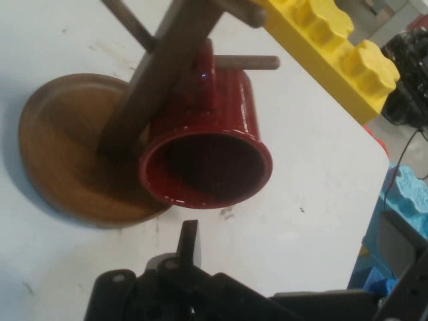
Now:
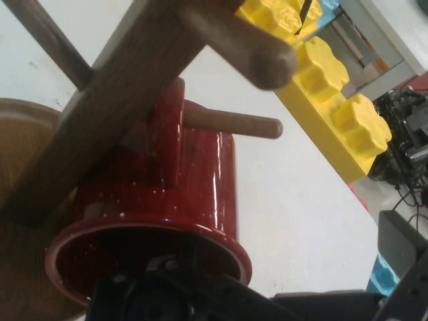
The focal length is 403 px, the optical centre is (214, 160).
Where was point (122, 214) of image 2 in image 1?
[185, 127]
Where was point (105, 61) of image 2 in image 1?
[165, 31]
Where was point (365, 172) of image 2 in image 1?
[378, 112]
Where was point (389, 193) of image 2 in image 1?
[412, 136]
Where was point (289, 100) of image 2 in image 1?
[299, 55]
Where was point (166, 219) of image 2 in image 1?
[213, 128]
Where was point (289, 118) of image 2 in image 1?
[298, 68]
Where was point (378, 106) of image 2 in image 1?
[392, 51]
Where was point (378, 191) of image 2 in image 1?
[401, 135]
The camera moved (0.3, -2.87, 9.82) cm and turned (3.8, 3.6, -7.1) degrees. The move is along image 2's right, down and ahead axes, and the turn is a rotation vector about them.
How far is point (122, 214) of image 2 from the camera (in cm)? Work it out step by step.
In image 1: (185, 127)
Lens distortion: small
Corrected for the turn = (185, 127) rotated by (-3.8, -3.6, 7.1) degrees = (162, 149)
Disparity in y = 149 − 214 = -65 px
Pixels from centre = 149 − 160 = -11 px
Depth = (focal length × move down − pixels from centre × move ahead) ÷ disparity = (403 × (-2.87) − (-11) × 9.82) ÷ (-65) = (-1156.61 − (-108.02)) ÷ (-65) = -1048.59 ÷ (-65) = 16.1 cm
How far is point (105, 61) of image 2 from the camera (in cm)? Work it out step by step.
In image 1: (165, 31)
Lens distortion: small
Corrected for the turn = (165, 31) rotated by (-3.8, -3.6, 7.1) degrees = (155, 52)
Disparity in x = 155 − 105 = 50 px
Pixels from centre = 155 − 214 = -59 px
Depth = (focal length × move right − pixels from centre × move ahead) ÷ disparity = (403 × 0.3 − (-59) × 9.82) ÷ 50 = (120.9 − (-579.38)) ÷ 50 = 700.28 ÷ 50 = 14.0 cm
